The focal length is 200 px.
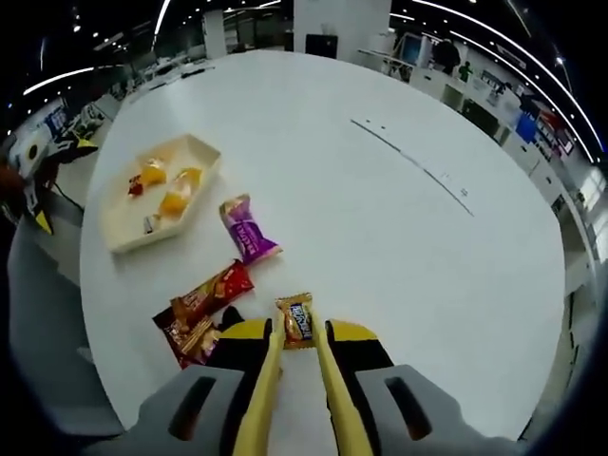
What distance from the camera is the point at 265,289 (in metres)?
0.179

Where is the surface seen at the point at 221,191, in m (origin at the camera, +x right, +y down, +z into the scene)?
(-0.103, -0.053, 0.243)

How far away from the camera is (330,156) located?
0.283 meters

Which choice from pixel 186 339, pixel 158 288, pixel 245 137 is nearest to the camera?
pixel 186 339

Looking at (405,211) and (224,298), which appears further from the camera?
(405,211)

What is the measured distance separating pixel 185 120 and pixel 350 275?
19.43 inches

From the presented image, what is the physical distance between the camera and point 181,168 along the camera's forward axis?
26.3 centimetres

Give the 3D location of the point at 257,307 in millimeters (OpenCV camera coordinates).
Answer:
(-39, 68, 170)

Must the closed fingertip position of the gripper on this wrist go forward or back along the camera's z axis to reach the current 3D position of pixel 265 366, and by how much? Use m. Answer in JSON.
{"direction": "back", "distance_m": 0.067}

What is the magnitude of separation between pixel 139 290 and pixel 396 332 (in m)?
0.277

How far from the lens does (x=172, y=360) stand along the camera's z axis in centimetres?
13.5

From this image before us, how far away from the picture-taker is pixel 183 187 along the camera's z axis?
22.1 centimetres

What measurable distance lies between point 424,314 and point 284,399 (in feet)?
0.506

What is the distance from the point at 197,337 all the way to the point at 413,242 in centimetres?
24.3

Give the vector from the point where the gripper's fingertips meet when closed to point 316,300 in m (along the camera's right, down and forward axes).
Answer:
(0.003, 0.007, 0.046)

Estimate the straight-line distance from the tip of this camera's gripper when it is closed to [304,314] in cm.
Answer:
0.9

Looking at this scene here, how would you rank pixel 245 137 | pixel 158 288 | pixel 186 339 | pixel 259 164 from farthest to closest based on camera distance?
pixel 245 137 > pixel 259 164 > pixel 158 288 > pixel 186 339

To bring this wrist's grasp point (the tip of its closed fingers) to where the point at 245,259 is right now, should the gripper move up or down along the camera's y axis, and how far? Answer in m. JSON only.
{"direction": "up", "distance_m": 0.029}

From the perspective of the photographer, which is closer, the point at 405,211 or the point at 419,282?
the point at 419,282

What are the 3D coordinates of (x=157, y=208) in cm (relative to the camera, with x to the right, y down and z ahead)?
(-19.7, -3.2, 22.3)

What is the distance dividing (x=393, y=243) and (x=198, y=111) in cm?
52.3

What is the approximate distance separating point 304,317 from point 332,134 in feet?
0.990

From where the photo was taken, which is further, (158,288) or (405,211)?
(405,211)

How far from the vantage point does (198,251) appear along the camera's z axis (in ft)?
0.648

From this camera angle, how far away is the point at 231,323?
0.154 m

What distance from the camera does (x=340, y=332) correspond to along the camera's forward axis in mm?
87

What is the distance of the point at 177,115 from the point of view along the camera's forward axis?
40.2cm
